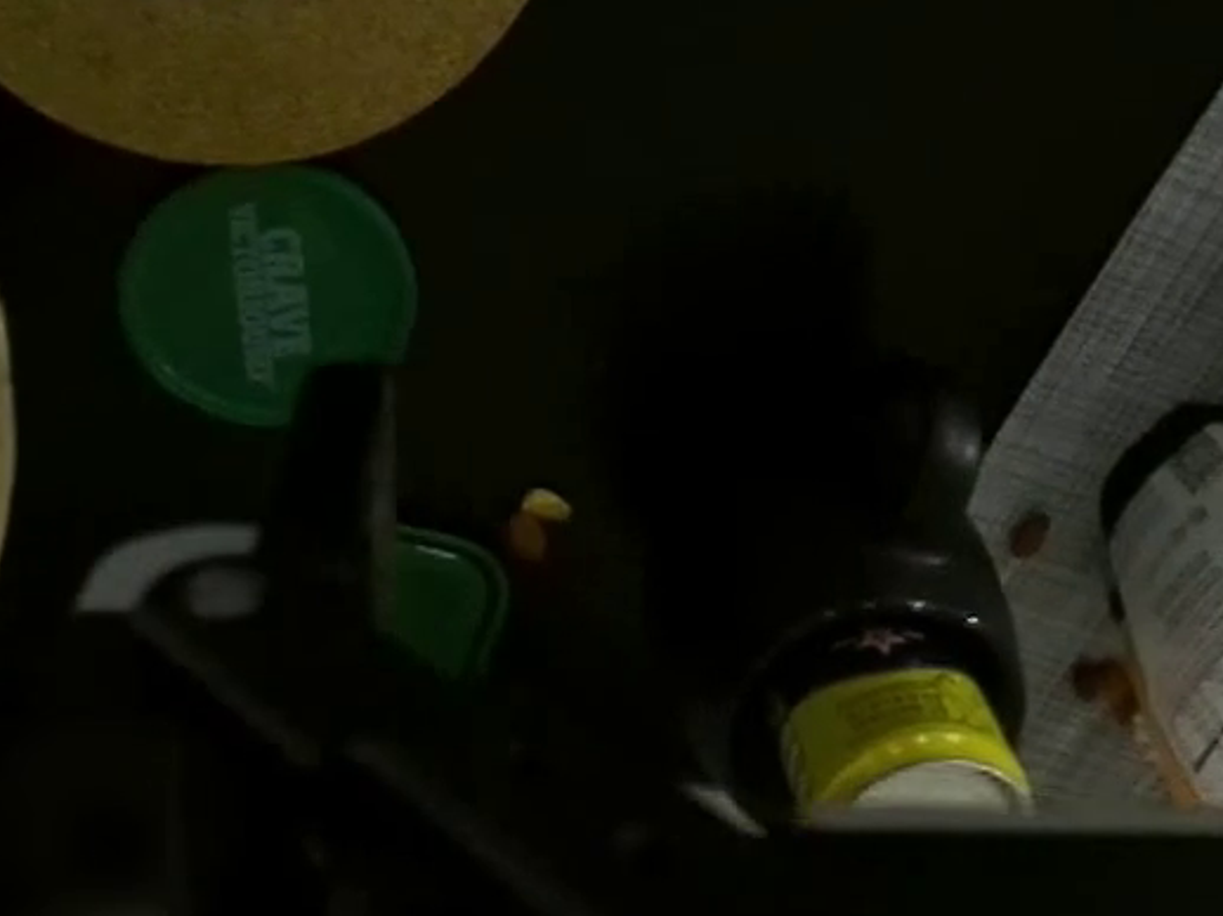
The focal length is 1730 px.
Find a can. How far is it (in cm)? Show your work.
Position in the image: (881, 702)
Endpoints: (778, 719), (998, 711)
Size in the image = √((998 − 778)² + (719 − 711)²) = 220 px
Physical size ≈ 5.4 cm
Distance from the camera = focal length × physical size ÷ size in the image = 1730 × 5.4 ÷ 220 = 42.5 cm
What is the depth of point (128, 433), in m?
0.535
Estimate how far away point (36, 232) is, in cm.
50.1
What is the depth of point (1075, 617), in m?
0.597
